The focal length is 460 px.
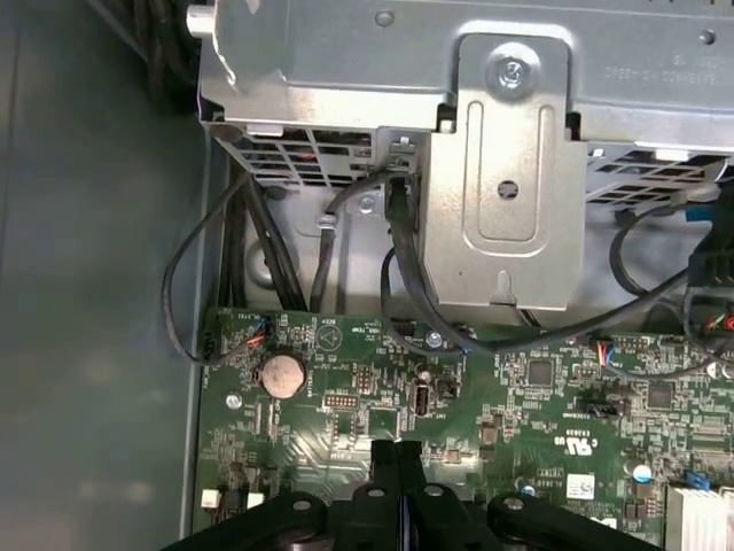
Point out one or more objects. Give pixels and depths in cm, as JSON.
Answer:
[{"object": "silvery drive cage", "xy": [505, 172], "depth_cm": 13.8}, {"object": "coin battery", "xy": [282, 373], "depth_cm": 21.3}]

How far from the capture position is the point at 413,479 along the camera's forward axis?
125 mm

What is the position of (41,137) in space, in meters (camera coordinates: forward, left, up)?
(0.105, 0.075, 0.033)

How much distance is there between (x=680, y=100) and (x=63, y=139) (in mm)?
176

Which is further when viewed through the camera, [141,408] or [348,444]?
[348,444]

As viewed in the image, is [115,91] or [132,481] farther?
[132,481]

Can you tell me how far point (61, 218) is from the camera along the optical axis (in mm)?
114

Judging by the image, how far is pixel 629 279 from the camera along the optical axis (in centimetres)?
20.5

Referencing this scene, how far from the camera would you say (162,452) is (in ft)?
0.614

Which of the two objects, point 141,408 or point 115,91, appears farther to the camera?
point 141,408

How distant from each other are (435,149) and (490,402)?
5.18 inches

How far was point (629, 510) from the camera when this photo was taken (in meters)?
0.214

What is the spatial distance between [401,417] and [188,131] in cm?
16.0

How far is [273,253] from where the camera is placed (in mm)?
229

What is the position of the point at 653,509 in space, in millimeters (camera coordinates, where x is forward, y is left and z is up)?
(214, -137, -109)

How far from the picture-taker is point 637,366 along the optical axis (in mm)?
217

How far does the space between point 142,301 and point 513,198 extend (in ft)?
0.432

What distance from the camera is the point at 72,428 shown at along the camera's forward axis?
125 millimetres
